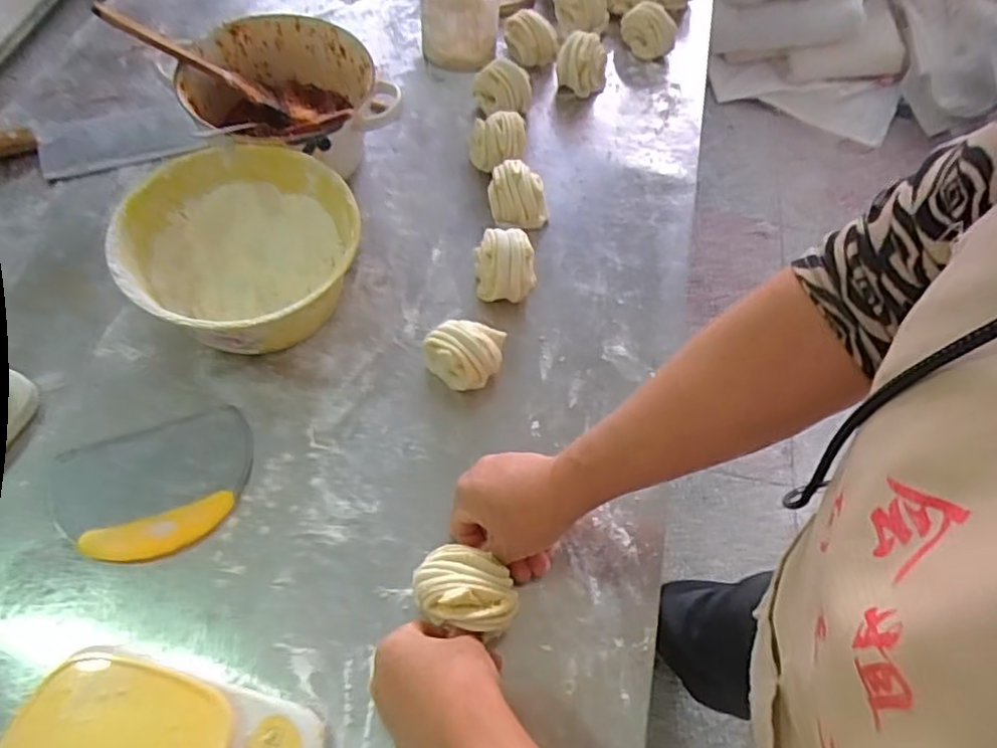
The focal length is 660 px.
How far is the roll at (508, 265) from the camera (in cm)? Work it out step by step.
Edge pixels: (512, 227), (512, 303)
Actual size ~ 7.5 cm
Size in pixels = 303 - 227 = 76 px
Depth = focal length * actual size / size in pixels = 660 * 7.5 / 76 = 65.1 cm
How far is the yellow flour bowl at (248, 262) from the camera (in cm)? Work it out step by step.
Edge pixels: (104, 249), (359, 249)
Actual size ~ 23.7 cm
Size in pixels = 359 - 104 = 255 px
Depth = focal length * actual size / size in pixels = 660 * 23.7 / 255 = 61.3 cm
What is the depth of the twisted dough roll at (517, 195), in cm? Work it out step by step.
Edge pixels: (518, 159), (518, 228)
Actual size ~ 7.3 cm
Size in pixels = 228 - 159 = 69 px
Depth = focal length * actual size / size in pixels = 660 * 7.3 / 69 = 69.8 cm
